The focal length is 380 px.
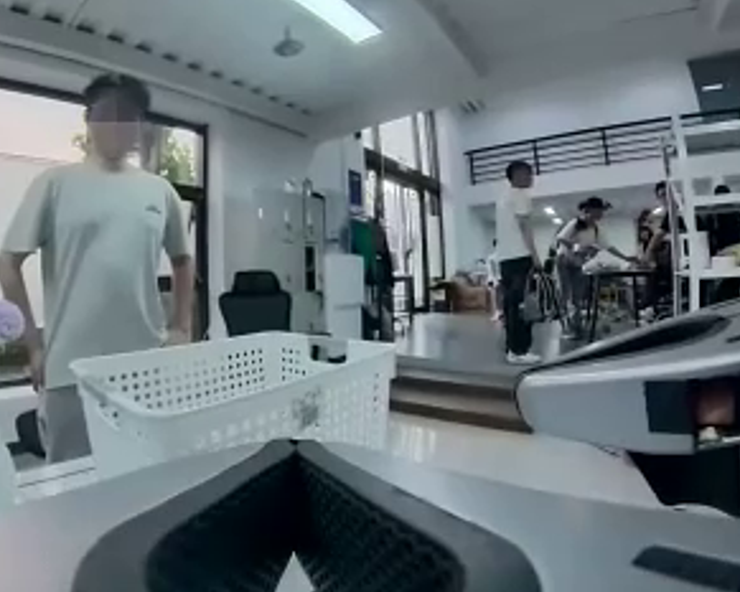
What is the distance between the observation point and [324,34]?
2467 millimetres

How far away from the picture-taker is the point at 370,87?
343.3 centimetres

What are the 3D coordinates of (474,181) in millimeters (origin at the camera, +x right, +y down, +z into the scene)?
(1730, -1819, 6118)

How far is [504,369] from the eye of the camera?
334.7 centimetres

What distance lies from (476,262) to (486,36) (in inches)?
170.69

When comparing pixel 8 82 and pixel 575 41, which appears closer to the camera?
pixel 8 82

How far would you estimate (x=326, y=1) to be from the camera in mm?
1661

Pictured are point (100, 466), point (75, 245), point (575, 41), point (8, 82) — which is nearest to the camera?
point (100, 466)

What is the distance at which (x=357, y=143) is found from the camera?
4.896 meters

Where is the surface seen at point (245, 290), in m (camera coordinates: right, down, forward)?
(-0.844, -0.026, 2.528)

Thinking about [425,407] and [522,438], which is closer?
[522,438]

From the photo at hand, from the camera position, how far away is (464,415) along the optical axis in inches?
116.48

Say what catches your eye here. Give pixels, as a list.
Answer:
- basket (242, 395)

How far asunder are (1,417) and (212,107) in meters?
2.962

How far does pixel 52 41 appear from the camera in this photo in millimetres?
1646

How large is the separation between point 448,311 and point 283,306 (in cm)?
472.0

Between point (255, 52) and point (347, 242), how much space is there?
2070 millimetres

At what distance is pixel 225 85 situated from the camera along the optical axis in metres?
2.924
